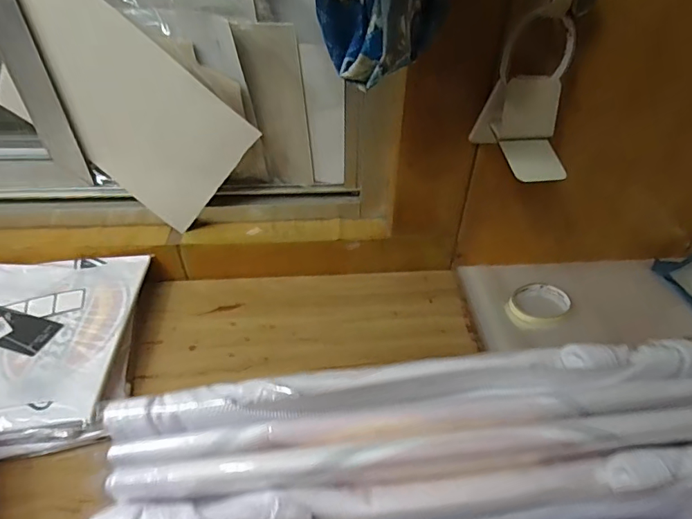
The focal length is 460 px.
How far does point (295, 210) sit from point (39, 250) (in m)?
0.359

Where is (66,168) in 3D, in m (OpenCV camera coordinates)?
(-0.370, -0.119, 0.650)

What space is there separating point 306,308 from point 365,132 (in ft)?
0.839

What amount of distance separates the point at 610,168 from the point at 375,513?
64.3 cm

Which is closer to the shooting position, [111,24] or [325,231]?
[111,24]

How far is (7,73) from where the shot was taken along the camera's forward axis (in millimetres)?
587

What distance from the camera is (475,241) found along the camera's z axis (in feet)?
2.295

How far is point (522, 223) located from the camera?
2.213 feet

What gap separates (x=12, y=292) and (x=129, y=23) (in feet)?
1.218

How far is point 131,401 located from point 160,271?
1.745 feet

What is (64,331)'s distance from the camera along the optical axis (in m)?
0.569

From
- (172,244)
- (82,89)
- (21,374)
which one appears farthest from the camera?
(172,244)

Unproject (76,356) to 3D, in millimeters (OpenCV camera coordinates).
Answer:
(-303, 111, 535)

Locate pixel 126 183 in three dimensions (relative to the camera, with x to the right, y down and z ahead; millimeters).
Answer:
(-300, -102, 665)

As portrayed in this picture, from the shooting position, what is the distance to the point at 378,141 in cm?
64.0

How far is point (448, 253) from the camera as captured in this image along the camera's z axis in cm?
71.3

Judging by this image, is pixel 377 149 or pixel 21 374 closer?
pixel 21 374

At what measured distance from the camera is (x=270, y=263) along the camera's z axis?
0.692m

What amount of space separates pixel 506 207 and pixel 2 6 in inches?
24.92

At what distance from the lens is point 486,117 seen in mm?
539

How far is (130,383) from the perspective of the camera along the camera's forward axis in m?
0.559

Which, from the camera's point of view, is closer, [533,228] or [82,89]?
[82,89]

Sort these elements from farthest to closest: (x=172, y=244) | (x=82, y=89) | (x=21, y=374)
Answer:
(x=172, y=244), (x=82, y=89), (x=21, y=374)
